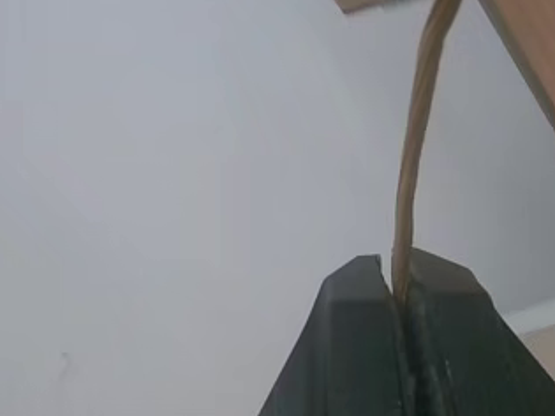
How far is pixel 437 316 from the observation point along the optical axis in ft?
0.242

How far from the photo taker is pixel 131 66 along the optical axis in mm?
863

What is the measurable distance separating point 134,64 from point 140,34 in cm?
4.2

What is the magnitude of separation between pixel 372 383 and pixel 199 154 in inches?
31.82

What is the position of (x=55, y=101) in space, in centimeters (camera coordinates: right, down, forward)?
(-25.4, -12.3, 82.7)

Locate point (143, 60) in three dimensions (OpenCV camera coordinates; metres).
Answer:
(-0.162, -0.179, 0.871)

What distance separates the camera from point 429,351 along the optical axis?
2.74 inches

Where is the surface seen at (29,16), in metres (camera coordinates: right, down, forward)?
(-0.288, -0.223, 0.843)

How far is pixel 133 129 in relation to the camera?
0.841m

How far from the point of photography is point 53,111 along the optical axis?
0.823 metres

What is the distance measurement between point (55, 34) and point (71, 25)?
0.072 feet

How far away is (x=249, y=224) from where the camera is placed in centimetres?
86.0

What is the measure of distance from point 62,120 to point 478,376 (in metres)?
0.810

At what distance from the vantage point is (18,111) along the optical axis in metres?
0.817

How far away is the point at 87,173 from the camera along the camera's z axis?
813mm

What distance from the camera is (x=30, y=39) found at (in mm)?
838
